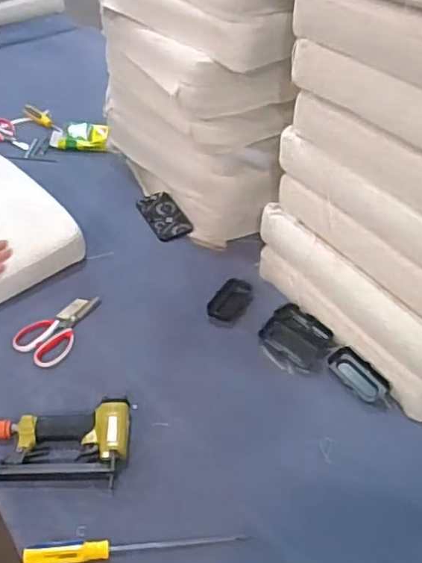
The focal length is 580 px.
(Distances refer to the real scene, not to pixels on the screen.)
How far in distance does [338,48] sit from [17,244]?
2.296ft

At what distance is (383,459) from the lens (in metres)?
0.937

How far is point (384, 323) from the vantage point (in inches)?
38.69

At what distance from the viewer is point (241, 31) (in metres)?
1.024

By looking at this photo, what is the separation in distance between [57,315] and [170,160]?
459 millimetres

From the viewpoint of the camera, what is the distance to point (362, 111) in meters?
0.884

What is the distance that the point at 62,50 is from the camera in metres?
2.207

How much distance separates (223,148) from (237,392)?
19.91 inches

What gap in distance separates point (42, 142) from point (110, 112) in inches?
11.72

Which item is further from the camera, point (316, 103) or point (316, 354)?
point (316, 354)

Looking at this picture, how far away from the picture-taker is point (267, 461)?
0.907 metres

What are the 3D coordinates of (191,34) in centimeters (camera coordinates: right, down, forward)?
(-4.0, -45.8, 110.2)

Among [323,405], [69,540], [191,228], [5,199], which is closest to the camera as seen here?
[69,540]

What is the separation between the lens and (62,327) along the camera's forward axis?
1.099m

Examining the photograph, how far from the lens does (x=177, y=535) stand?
2.685ft

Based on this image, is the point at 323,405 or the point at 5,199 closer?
the point at 323,405

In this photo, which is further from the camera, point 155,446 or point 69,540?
point 155,446

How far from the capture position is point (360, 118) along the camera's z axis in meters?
0.895

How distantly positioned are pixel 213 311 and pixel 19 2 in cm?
200.4

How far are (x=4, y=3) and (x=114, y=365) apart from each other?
2.044 m

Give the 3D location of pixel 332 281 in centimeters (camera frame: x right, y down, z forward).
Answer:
(21.3, 0.1, 106.1)

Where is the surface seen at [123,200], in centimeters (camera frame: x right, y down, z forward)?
(-22.3, -20.2, 144.9)

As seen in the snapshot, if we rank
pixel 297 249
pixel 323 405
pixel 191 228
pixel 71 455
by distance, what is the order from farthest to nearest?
pixel 191 228, pixel 297 249, pixel 323 405, pixel 71 455
